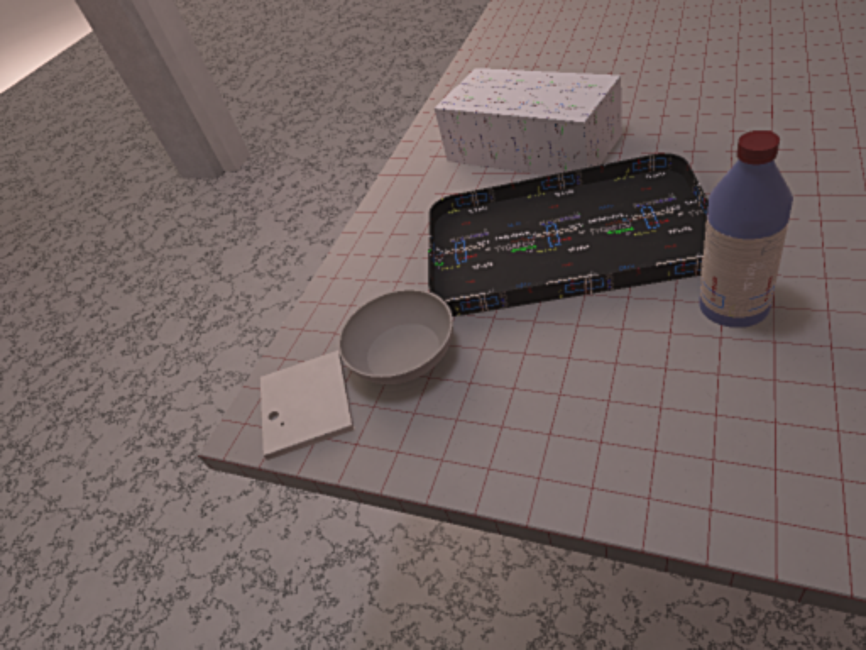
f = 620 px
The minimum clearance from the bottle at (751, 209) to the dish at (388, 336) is 0.250m.
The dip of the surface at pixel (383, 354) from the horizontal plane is 0 degrees.
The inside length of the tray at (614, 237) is 0.322m.
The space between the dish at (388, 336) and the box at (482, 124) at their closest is 0.282m.
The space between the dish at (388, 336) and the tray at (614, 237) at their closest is 0.006m.
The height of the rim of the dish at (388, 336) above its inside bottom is 0.034m.
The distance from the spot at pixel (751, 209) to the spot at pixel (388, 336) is 0.385m.
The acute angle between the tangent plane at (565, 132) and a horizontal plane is 90 degrees.
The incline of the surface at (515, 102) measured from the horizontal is 0 degrees.
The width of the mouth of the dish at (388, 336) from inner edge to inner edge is 0.122m.
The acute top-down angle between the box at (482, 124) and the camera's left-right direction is 33 degrees.
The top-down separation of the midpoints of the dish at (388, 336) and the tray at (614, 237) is 0.245m.
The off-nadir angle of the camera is 46 degrees.
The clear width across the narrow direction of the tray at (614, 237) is 0.199m.
